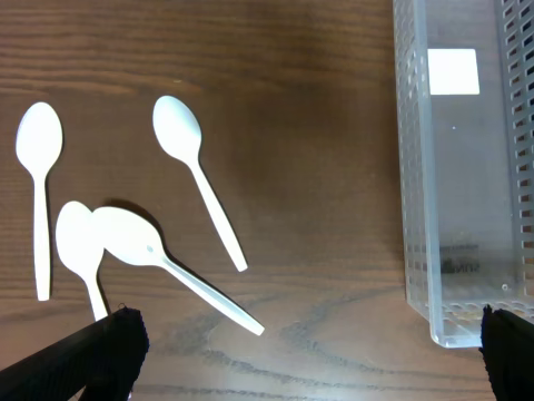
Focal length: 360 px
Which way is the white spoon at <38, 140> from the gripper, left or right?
Left

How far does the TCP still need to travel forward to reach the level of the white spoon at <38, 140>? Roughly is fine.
0.23 metres

